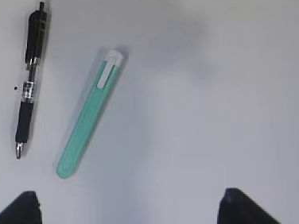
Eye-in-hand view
Aligning the TCP with the green knife at column 90, row 114 requires a shift to the left.
The green knife at column 90, row 114 lies ahead of the gripper tips, along the gripper axis, by 22.7 cm.
